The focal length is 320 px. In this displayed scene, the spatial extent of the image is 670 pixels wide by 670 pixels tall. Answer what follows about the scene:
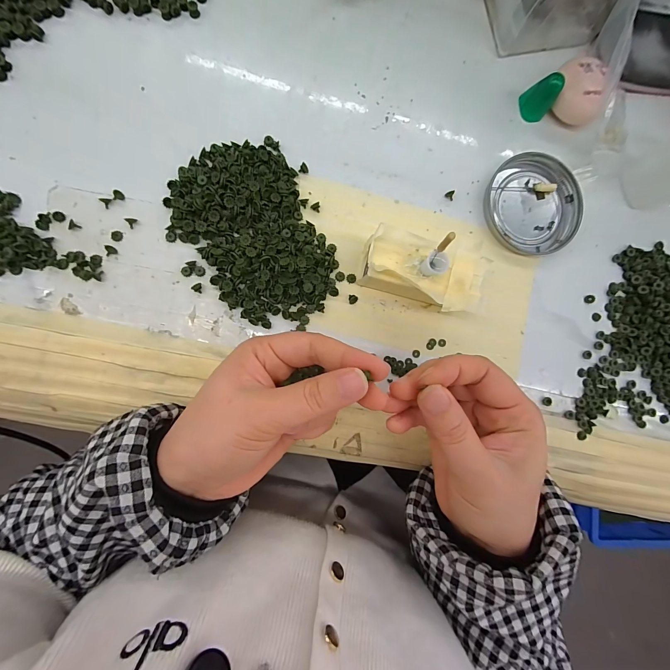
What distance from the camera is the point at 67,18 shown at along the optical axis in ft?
0.72

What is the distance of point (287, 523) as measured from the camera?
0.23 metres

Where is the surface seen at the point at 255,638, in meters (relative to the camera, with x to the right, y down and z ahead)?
(-0.041, 0.157, 0.165)

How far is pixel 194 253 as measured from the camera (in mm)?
224

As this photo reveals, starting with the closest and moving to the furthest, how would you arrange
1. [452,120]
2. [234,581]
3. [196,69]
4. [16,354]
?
[234,581] → [16,354] → [196,69] → [452,120]

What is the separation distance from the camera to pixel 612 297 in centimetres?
26.5

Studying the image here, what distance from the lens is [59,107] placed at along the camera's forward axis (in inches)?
8.64

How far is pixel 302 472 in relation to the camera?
0.33 m

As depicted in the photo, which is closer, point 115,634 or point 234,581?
point 115,634

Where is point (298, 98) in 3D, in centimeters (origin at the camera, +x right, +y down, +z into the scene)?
(-2.7, -17.7, 23.9)

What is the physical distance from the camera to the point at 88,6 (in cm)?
22.0

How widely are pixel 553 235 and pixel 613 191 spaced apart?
0.07 m

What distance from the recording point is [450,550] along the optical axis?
193 mm

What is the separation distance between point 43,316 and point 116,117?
146 mm

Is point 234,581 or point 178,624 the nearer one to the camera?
point 178,624

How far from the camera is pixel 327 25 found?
243 millimetres

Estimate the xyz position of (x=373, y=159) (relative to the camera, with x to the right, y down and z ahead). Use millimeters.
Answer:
(30, -135, 245)

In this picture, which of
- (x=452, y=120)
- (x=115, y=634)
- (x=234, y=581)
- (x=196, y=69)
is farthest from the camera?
(x=452, y=120)

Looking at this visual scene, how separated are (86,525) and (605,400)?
0.36 meters

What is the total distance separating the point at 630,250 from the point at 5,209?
18.32 inches

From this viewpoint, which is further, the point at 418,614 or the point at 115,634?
the point at 418,614

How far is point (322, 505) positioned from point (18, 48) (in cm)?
40.8

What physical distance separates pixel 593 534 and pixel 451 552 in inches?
29.79
